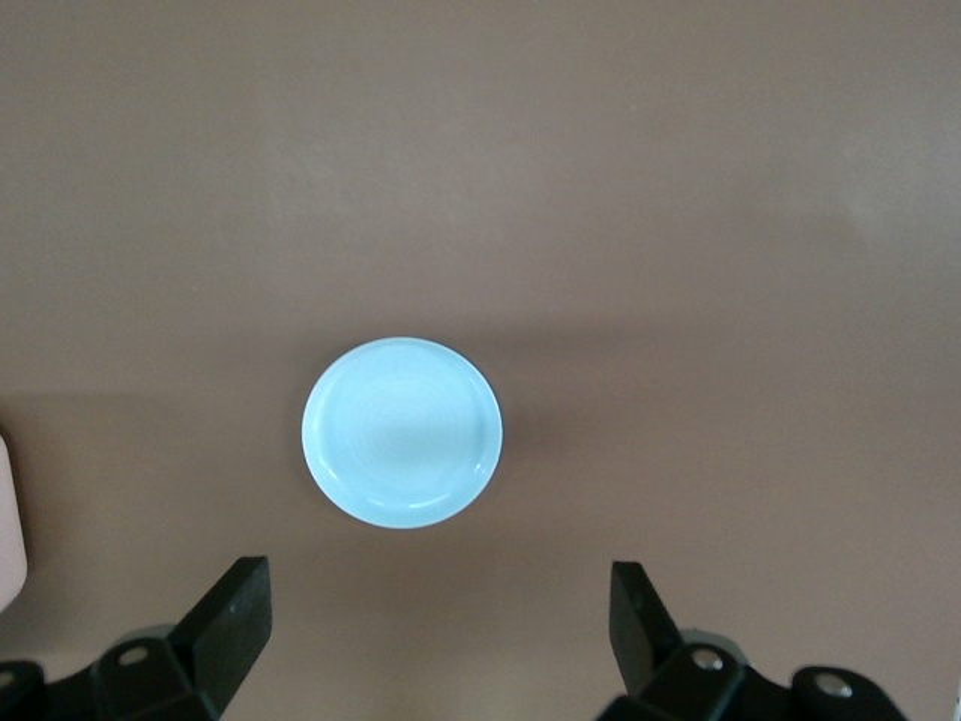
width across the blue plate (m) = 0.185
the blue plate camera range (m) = 0.557
